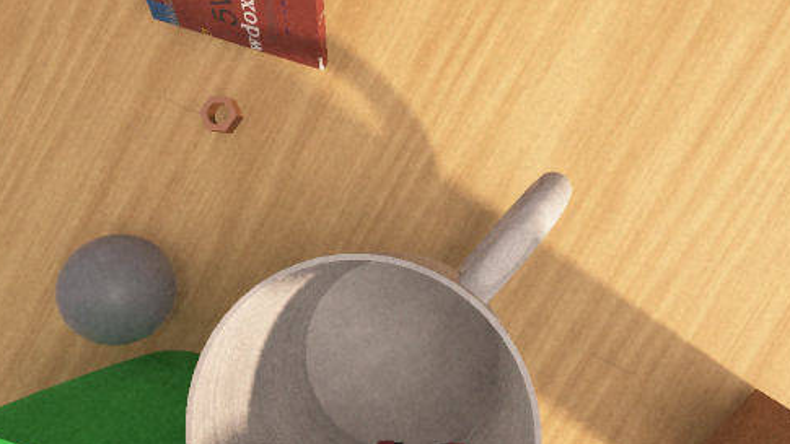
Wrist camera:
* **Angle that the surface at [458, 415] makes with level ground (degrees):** 0
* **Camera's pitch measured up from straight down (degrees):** 8
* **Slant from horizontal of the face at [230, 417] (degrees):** 87
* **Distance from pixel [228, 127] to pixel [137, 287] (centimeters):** 6.6
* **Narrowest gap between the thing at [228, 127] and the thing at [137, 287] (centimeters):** 4.6
